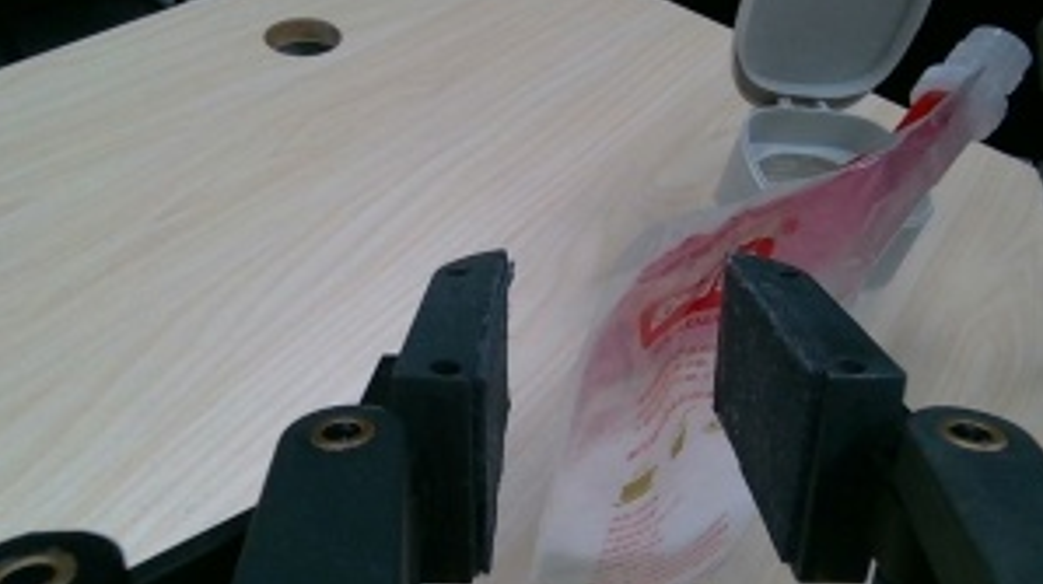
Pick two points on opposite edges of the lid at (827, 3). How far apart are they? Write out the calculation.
Actual size: about 7.5 cm
Edge pixels: (740, 3), (925, 3)
Size in pixels = 925 - 740 = 185 px
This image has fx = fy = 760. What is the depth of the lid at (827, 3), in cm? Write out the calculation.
Depth = focal length * actual size / size in pixels = 760 * 7.5 / 185 = 30.8 cm
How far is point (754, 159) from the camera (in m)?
0.327
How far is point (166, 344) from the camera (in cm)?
32.8
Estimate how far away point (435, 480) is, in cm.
8.1
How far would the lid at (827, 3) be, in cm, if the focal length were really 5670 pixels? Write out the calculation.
Depth = focal length * actual size / size in pixels = 5670 * 7.5 / 185 = 229.9 cm
